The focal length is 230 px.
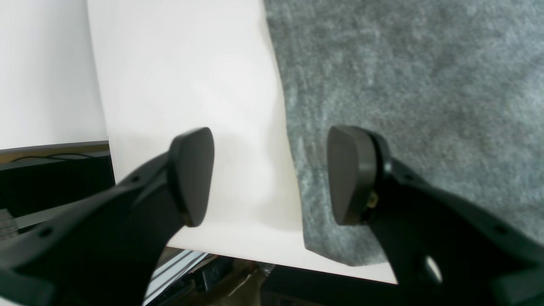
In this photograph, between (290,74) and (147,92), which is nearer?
(290,74)

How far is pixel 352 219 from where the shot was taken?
0.09m

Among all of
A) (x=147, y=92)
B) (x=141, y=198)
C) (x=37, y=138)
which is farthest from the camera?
(x=37, y=138)

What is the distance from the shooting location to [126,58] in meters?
0.30

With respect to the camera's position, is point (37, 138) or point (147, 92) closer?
point (147, 92)

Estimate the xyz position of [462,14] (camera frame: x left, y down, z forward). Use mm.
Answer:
(-123, -94, 150)

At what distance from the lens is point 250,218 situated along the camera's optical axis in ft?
0.82

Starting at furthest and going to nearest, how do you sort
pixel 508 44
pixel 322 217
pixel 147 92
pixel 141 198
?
pixel 147 92
pixel 322 217
pixel 508 44
pixel 141 198

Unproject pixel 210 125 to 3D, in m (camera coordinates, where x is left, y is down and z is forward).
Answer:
(0.074, -0.034, 0.258)

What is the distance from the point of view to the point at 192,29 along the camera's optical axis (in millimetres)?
251

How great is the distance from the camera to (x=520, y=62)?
14.0cm

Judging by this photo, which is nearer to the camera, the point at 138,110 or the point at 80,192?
the point at 138,110

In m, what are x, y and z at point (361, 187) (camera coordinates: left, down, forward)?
(-0.028, 0.011, 0.077)

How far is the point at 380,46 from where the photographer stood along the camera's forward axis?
176mm

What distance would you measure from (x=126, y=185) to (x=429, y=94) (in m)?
0.19

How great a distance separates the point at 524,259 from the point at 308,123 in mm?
173

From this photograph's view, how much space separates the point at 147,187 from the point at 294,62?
174 millimetres

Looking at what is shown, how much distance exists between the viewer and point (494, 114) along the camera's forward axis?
14.9cm

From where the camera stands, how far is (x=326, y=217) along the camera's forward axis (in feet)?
0.67

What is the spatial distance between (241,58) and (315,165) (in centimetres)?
13.1

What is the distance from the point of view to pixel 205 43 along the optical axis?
0.812 feet

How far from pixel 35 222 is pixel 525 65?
3.679ft

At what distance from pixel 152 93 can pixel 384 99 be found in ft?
0.87
